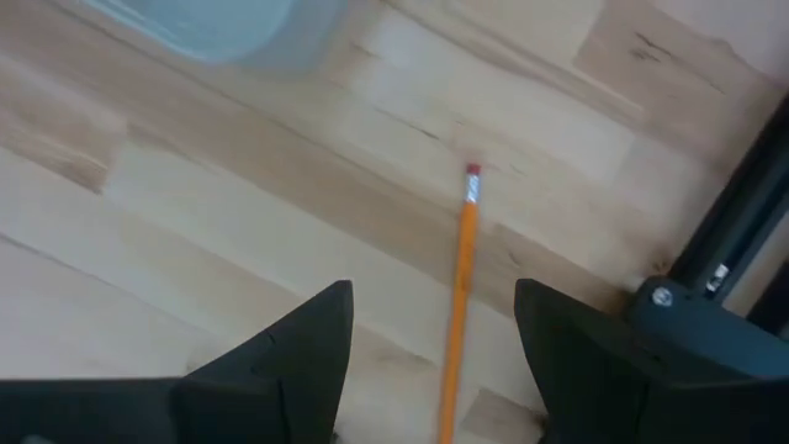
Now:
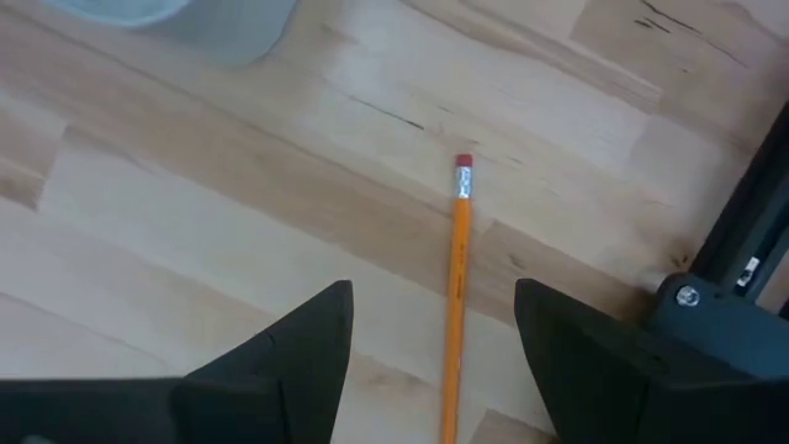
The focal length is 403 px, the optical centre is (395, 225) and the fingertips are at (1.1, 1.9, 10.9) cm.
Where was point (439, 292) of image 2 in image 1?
[446, 284]
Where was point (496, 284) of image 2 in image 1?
[497, 279]
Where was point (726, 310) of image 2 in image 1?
[696, 311]
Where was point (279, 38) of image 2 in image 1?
[323, 56]
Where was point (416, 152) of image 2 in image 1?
[431, 159]
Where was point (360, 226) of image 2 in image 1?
[378, 221]
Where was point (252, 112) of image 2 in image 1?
[290, 118]
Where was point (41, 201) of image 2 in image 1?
[104, 187]
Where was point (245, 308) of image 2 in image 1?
[273, 287]
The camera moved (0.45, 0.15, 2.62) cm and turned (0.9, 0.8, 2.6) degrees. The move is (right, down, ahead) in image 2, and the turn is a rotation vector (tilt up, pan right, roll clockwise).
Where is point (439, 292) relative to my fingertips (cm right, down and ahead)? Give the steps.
Same point in image 1: (446, 284)
Lens distortion: small
Corrected for the turn = (446, 284) rotated by (-0.9, -0.8, -2.6) degrees = (443, 288)
Disparity in x = 443 − 439 = 4 px, too small to triangulate
Depth ≈ 19.3 cm
Right of the camera = (x − centre x) × depth / focal length = (439 − 395) × 19.3 / 403 = 2.1 cm
Down from the camera = (y − centre y) × depth / focal length = (292 − 225) × 19.3 / 403 = 3.2 cm
From the fingertips = (right, down, depth) − fingertips = (2.1, 3.2, 19.3) − (1.1, 1.9, 10.9) = (1.0, 1.3, 8.4) cm
Would closing now pinch that exact spot? no
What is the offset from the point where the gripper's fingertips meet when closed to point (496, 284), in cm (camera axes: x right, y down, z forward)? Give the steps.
Same point in image 1: (497, 279)
Lens distortion: small
Corrected for the turn = (497, 279) rotated by (-0.9, -0.8, -2.6) degrees = (494, 281)
Disparity in y = 281 − 284 = -3 px, too small to triangulate
Depth ≈ 19.3 cm
Right of the camera = (x − centre x) × depth / focal length = (496 − 395) × 19.3 / 403 = 4.8 cm
Down from the camera = (y − centre y) × depth / focal length = (284 − 225) × 19.3 / 403 = 2.8 cm
From the fingertips = (right, down, depth) − fingertips = (4.8, 2.8, 19.3) − (1.1, 1.9, 10.9) = (3.7, 0.9, 8.4) cm
Would closing now pinch that exact spot? no
